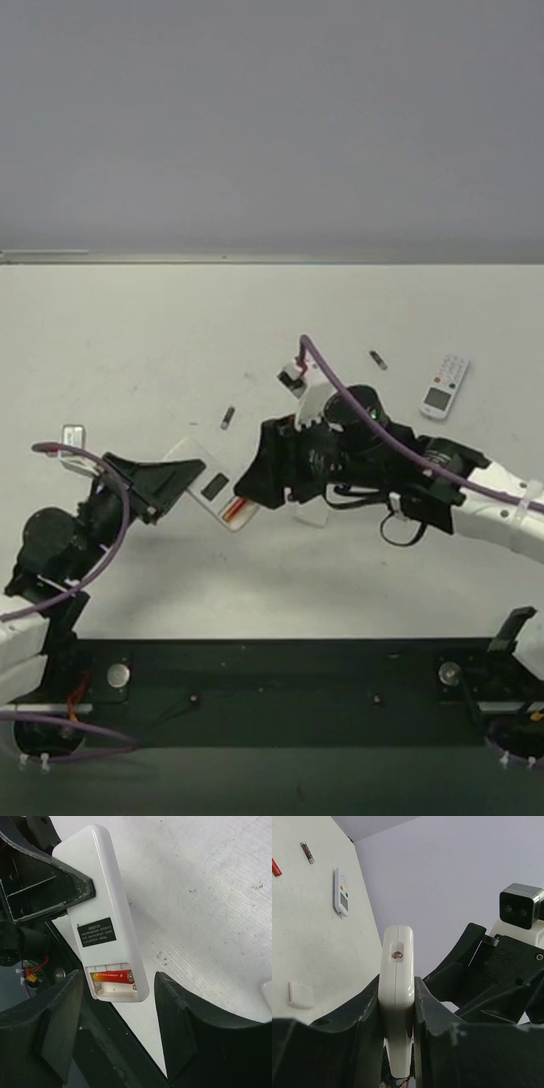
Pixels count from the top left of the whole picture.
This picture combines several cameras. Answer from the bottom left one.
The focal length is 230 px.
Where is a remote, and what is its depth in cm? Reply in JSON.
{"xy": [103, 901], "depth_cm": 16.5}
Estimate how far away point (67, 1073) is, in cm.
11.0
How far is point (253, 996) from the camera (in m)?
0.269
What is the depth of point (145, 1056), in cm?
34.1
